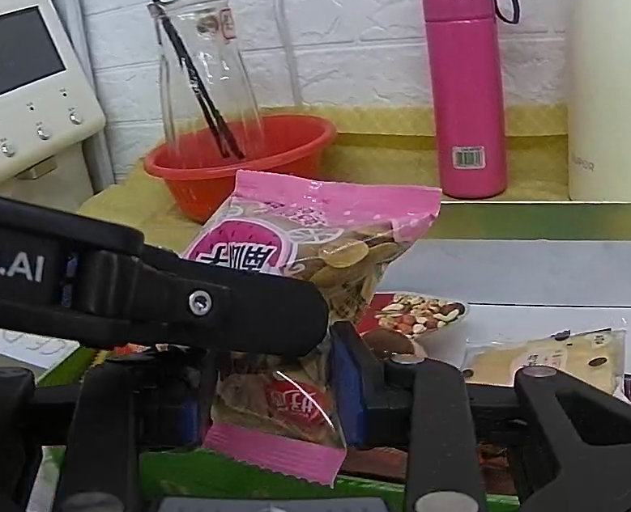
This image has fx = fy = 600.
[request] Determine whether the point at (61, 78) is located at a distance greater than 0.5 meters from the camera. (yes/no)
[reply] yes
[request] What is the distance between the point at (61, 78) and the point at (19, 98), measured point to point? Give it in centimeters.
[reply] It's about 7.5 centimeters.
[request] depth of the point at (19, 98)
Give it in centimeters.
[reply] It's about 63.5 centimeters away.
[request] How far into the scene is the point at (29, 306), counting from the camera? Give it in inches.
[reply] I'd estimate 3.0 inches.
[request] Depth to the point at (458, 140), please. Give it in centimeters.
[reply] That's 51.3 centimeters.
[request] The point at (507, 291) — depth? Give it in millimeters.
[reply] Maybe 353 millimeters.
